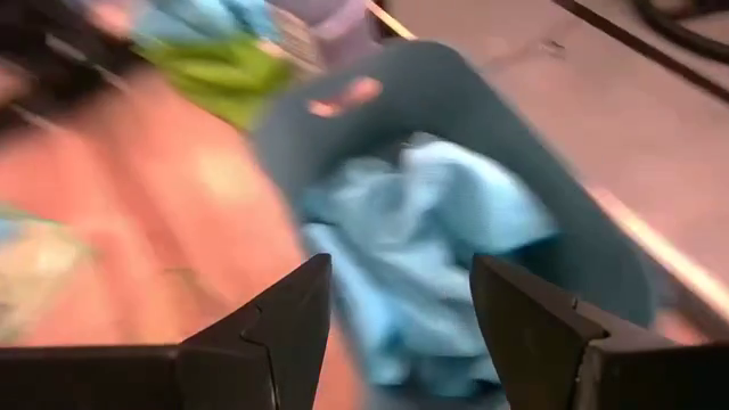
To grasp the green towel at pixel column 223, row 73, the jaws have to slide left.
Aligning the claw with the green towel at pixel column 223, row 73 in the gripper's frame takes 19.3 cm left and 4.8 cm up.
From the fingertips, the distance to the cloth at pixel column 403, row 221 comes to 13.5 cm.
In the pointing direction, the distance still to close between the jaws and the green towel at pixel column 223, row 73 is 38.1 cm.
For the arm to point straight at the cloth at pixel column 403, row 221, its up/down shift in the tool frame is 4.0 cm down.
